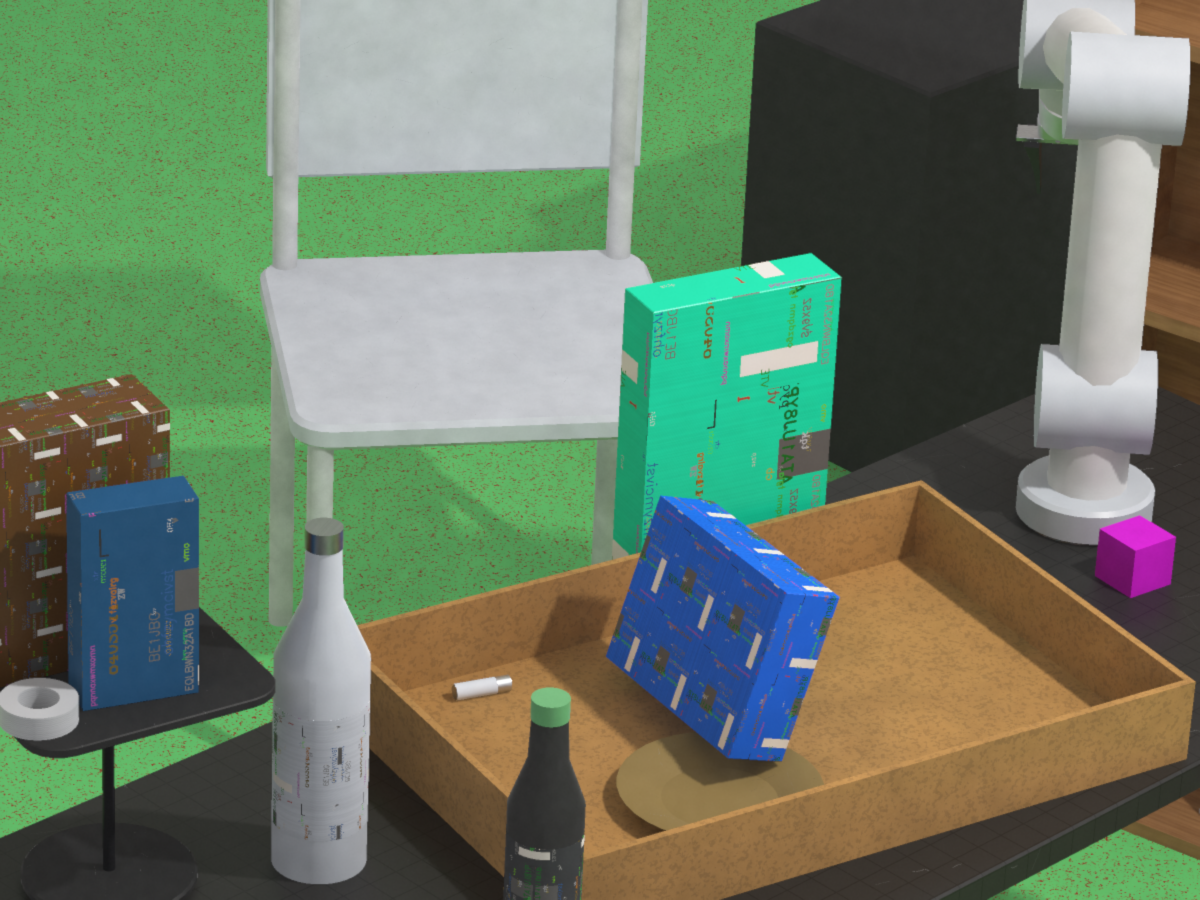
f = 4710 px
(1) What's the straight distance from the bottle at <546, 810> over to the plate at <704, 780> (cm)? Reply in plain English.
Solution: Close to 34cm.
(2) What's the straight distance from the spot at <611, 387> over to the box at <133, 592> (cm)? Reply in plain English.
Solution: Close to 158cm.
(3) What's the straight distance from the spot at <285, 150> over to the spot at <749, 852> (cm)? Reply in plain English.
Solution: Close to 169cm.
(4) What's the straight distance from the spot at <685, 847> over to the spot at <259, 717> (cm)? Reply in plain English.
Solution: Close to 169cm.
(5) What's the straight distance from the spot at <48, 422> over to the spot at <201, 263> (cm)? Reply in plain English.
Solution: Close to 284cm.
